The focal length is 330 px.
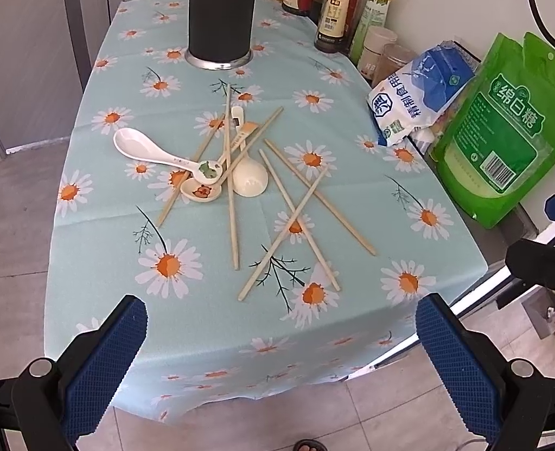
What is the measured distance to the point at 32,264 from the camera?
45.04 inches

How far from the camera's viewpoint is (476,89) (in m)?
0.338

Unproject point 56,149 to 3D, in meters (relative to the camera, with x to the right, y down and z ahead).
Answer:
(-1.209, -0.394, 1.504)

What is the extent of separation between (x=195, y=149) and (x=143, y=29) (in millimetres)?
412

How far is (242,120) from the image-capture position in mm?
420

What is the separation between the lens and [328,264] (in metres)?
0.319

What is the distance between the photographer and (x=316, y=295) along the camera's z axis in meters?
0.298

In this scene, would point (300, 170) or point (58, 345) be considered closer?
point (58, 345)

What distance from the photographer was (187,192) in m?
0.338

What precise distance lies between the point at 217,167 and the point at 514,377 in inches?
12.95

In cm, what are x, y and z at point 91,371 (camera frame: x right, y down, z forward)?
(-4.9, 4.0, 7.4)

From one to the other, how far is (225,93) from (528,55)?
40.4cm

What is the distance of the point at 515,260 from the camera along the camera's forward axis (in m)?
0.126

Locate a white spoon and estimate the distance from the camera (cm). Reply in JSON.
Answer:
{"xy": [142, 147], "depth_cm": 36.3}

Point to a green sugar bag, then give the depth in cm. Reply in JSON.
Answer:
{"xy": [508, 135], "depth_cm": 30.7}

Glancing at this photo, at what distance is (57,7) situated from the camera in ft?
3.130

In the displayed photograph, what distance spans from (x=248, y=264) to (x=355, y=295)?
10.3 centimetres

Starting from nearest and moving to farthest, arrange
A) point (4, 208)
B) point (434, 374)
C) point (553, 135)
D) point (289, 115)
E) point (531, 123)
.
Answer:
point (553, 135) < point (531, 123) < point (289, 115) < point (434, 374) < point (4, 208)

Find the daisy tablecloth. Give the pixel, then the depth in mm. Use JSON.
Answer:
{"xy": [109, 222], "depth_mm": 313}

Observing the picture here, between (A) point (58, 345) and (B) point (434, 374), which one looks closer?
(A) point (58, 345)

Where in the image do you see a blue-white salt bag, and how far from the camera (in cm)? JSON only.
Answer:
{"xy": [419, 97], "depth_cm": 41.7}

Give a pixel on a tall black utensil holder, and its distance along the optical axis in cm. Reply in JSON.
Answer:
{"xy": [222, 12], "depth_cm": 42.4}
